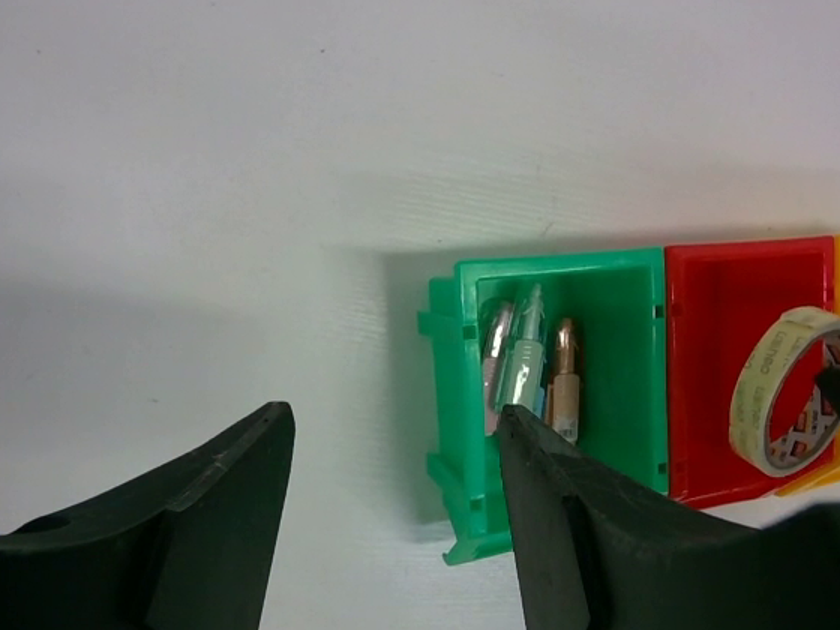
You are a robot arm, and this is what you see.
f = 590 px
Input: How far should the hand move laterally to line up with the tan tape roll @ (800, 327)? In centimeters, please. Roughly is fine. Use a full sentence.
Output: The off-center distance of the tan tape roll @ (800, 327) from the gripper centerline is 19 cm to the right.
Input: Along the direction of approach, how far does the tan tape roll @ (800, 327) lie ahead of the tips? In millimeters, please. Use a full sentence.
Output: The forward offset of the tan tape roll @ (800, 327) from the gripper's fingertips along the tool axis is 102 mm.
